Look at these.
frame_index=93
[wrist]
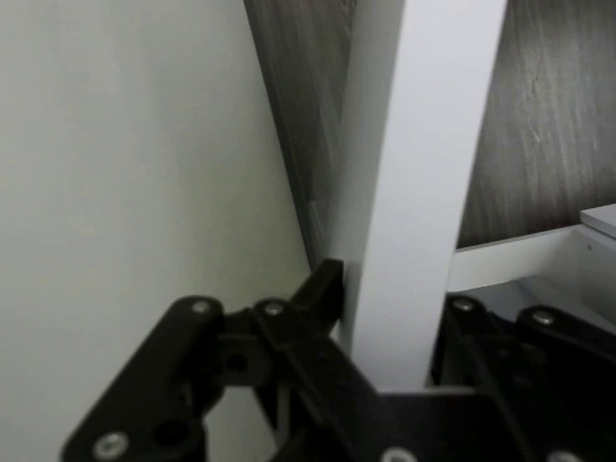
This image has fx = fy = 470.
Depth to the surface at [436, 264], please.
4.7 inches

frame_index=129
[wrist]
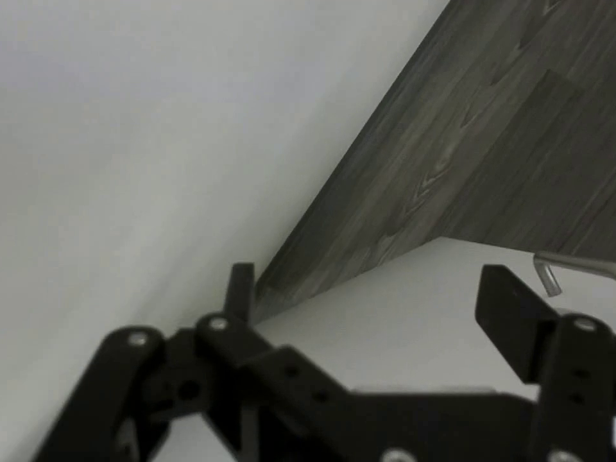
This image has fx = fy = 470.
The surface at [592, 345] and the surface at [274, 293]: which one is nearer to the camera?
the surface at [592, 345]

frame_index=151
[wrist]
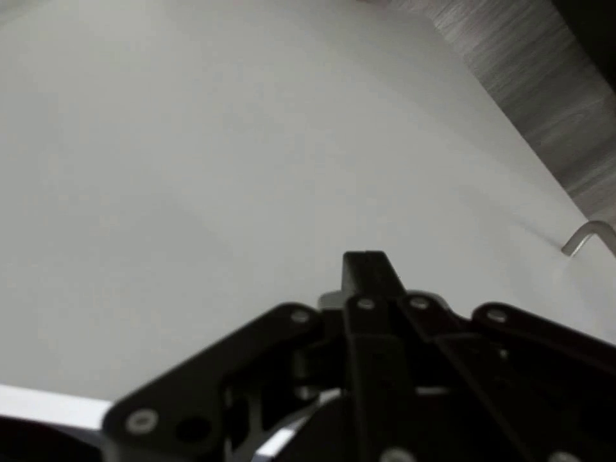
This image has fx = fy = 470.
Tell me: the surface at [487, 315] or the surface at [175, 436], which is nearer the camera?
the surface at [175, 436]

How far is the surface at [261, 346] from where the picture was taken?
4.2 inches

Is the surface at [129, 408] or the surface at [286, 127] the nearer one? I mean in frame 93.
the surface at [129, 408]

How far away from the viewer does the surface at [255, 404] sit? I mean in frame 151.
4.2 inches

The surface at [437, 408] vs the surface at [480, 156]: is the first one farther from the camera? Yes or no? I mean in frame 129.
no

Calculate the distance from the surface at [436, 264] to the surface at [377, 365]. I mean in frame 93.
1.3 inches

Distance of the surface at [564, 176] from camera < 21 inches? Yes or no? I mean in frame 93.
no

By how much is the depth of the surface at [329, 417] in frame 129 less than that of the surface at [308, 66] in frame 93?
33.9 inches

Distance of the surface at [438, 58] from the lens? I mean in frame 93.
4.1 inches

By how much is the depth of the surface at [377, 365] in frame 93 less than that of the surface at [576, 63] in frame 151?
34.0 inches

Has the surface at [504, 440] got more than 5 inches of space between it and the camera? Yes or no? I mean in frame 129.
no

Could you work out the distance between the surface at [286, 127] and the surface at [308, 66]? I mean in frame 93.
4.9 inches

